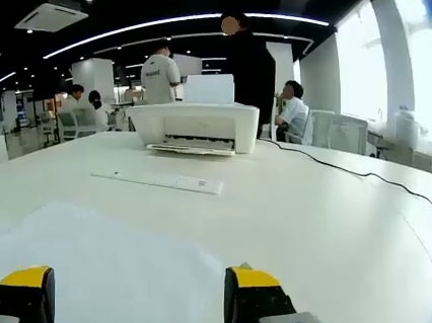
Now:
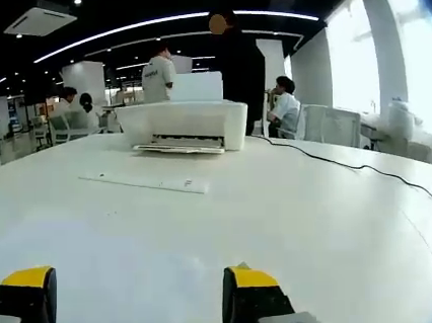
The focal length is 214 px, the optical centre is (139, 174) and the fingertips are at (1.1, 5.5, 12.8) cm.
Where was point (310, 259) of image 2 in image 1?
[314, 262]
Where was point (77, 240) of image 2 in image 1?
[91, 236]
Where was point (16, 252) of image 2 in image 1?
[27, 247]
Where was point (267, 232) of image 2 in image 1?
[275, 234]
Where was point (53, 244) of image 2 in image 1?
[63, 239]
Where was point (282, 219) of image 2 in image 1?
[290, 222]
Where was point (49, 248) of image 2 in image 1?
[58, 243]
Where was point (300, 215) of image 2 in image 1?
[307, 219]
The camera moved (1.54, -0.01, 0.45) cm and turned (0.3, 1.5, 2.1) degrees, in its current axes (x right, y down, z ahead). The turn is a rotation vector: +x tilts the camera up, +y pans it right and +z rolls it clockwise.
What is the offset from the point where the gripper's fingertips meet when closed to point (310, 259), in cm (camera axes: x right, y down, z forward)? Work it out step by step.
Same point in image 1: (314, 262)
Lens distortion: too large to triangulate
Estimated depth ≈ 16.2 cm
Right of the camera ≈ 18.7 cm
Down from the camera ≈ 9.4 cm
Offset = (right, down, depth) - fingertips = (18.7, 9.4, 16.2) - (1.1, 5.5, 12.8) = (17.6, 3.9, 3.4) cm
Between the fingers? no
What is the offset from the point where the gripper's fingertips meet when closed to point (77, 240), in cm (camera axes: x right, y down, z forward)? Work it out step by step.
Same point in image 1: (91, 236)
Lens distortion: too large to triangulate
Estimated depth ≈ 25.4 cm
Right of the camera ≈ -7.8 cm
Down from the camera ≈ 8.4 cm
Offset = (right, down, depth) - fingertips = (-7.8, 8.4, 25.4) - (1.1, 5.5, 12.8) = (-8.9, 2.9, 12.6) cm
Between the fingers? no
